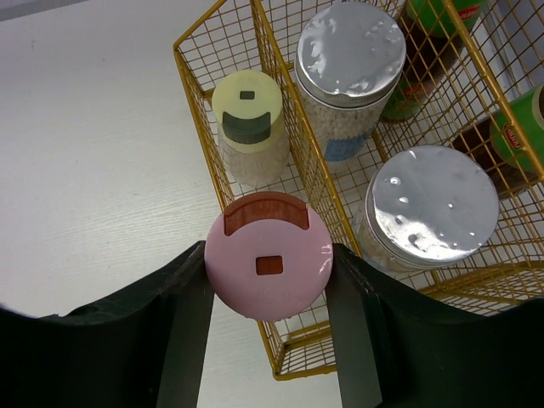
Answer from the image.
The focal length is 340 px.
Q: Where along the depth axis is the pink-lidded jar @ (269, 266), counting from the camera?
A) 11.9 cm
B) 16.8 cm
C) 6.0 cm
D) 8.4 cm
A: A
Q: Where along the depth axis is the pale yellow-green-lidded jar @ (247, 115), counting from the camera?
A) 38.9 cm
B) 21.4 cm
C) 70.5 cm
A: B
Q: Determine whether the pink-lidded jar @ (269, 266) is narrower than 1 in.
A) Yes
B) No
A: B
